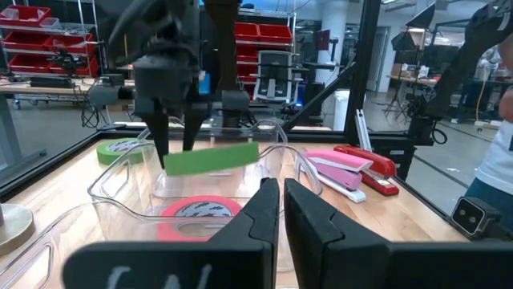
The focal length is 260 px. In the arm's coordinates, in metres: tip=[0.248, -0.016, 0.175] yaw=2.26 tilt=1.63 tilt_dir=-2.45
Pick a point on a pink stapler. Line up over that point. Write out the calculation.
Pink stapler: pixel (337, 165)
Going straight down, the gripper lands: below the image
Offset right in the image ≈ 0.149 m
Offset up in the image ≈ 0.366 m
Image right, in the arm's axes = (cos(yaw), sin(yaw)) = (cos(2.26), sin(2.26)) = (-0.636, 0.772)
Image up, in the arm's axes = (-sin(yaw), cos(yaw)) = (-0.772, -0.636)
Move = offset right × image right + offset up × image up = 0.149 × (-0.636, 0.772) + 0.366 × (-0.772, -0.636) = (-0.377, -0.118) m
Target = tip + move = (0.248, -0.016) + (-0.377, -0.118) = (-0.129, -0.134) m
Length of the move = √((-0.377)² + (-0.118)²) = 0.395 m
Already lined up (within 0.02 m)? 0.395 ≥ 0.02, so no
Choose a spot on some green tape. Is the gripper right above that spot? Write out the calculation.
Green tape: pixel (177, 164)
Going straight down, the gripper lands: below the image
Offset right in the image ≈ -0.098 m
Offset up in the image ≈ 0.172 m
Image right, in the arm's axes = (cos(yaw), sin(yaw)) = (cos(2.26), sin(2.26)) = (-0.636, 0.772)
Image up, in the arm's axes = (-sin(yaw), cos(yaw)) = (-0.772, -0.636)
Move = offset right × image right + offset up × image up = -0.098 × (-0.636, 0.772) + 0.172 × (-0.772, -0.636) = (-0.070, -0.185) m
Target = tip + move = (0.248, -0.016) + (-0.070, -0.185) = (0.178, -0.201) m
Length of the move = √((-0.070)² + (-0.185)²) = 0.198 m
Lined up (within 0.02 m)? 0.198 ≥ 0.02, so no
